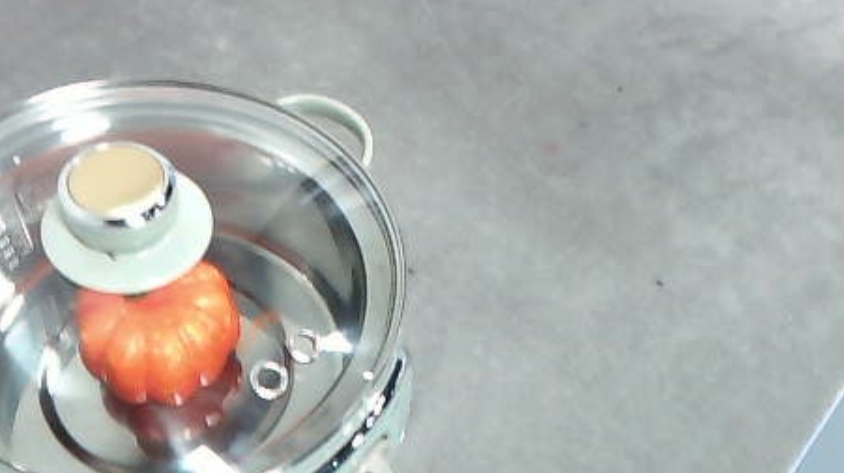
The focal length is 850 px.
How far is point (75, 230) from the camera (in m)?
0.34
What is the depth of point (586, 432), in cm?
50.4
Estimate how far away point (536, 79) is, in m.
0.66
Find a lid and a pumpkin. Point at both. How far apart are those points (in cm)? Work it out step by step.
Lid: pixel (79, 210), depth ≈ 33.2 cm
Pumpkin: pixel (160, 344), depth ≈ 39.7 cm
Offset in the image plane ≈ 5.5 cm
Depth offset = 39.7 − 33.2 = 6.5 cm
Distance = √(offset in the image plane² + depth offset²) = √(5.5² + 6.5²) = 8.5 cm
